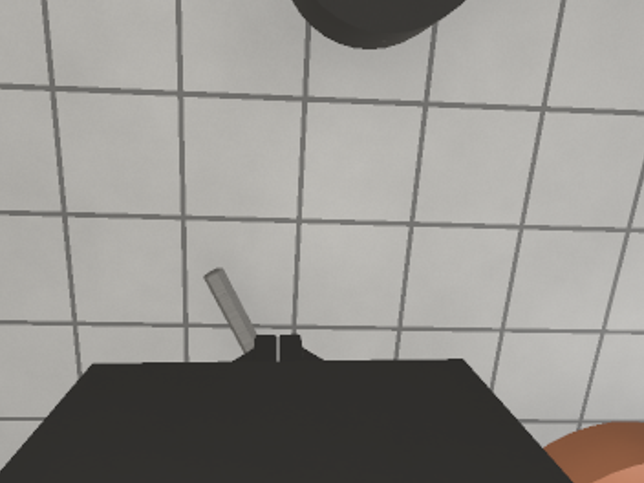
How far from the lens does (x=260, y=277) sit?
0.541 ft

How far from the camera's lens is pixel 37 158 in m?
0.145

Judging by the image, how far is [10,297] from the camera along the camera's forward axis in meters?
0.153

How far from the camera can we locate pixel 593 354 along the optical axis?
0.626ft

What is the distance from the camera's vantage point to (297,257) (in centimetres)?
16.5

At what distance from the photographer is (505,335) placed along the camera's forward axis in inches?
7.24
